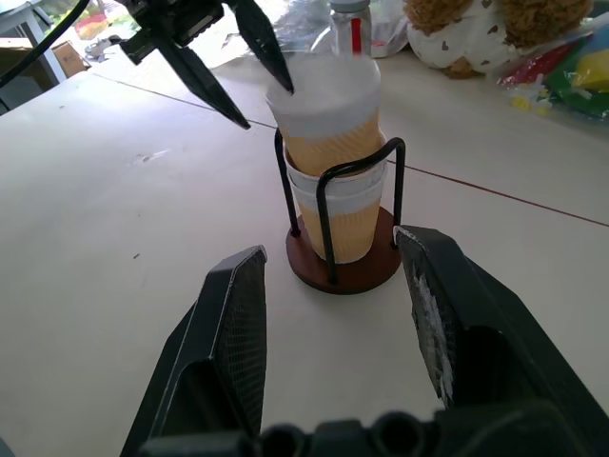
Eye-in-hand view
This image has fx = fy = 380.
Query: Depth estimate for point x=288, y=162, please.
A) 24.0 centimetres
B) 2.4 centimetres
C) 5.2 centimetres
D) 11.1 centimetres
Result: A
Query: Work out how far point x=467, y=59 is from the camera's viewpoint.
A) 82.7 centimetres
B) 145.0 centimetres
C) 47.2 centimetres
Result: C
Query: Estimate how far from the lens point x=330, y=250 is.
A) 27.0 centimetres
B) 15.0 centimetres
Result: A
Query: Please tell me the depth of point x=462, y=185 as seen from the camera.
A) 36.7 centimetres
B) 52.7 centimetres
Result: A
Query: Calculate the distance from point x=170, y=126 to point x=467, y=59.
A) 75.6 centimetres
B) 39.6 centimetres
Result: B
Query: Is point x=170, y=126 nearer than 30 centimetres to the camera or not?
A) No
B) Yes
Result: A
